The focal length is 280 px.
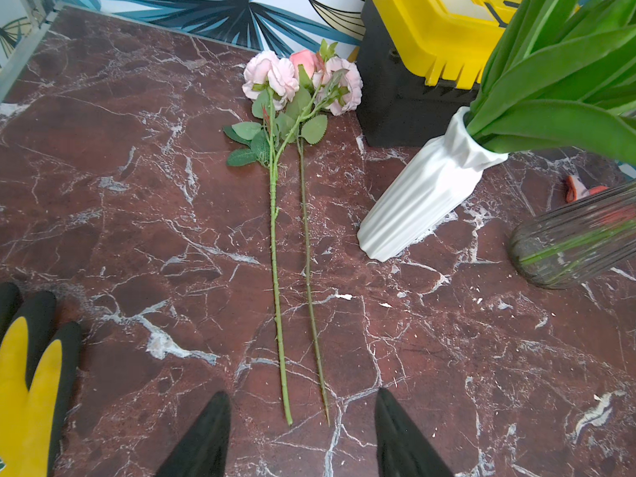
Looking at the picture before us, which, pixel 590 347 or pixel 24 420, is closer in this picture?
pixel 24 420

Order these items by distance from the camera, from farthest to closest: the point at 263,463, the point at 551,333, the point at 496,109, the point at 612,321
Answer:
the point at 612,321 > the point at 551,333 > the point at 263,463 > the point at 496,109

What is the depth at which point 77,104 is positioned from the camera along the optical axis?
0.341 m

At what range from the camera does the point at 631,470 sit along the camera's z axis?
0.354 metres

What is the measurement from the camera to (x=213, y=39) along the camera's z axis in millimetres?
495

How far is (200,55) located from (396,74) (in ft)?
1.018

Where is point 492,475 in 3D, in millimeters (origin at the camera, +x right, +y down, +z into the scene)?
(181, 232, 301)

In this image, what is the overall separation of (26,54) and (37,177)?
0.194m

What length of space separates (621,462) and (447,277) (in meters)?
0.274

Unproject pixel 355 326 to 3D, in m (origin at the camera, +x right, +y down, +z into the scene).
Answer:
(0.042, 0.095, 0.325)

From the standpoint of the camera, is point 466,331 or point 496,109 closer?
point 496,109

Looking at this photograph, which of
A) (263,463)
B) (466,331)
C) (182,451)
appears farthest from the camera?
(466,331)

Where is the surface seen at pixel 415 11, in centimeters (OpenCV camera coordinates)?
(11.2, -24.9, 33.8)

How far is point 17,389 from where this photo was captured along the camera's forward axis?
0.200 metres

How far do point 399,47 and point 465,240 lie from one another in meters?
0.267

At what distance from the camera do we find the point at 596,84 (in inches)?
5.91

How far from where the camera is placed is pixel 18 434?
193mm

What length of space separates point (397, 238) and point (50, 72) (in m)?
0.487

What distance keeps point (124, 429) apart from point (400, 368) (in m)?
0.272

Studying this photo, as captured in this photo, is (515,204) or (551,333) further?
(515,204)

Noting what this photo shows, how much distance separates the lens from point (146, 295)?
0.273m

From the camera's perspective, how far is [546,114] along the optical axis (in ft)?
0.556

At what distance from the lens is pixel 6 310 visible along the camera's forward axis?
0.704ft
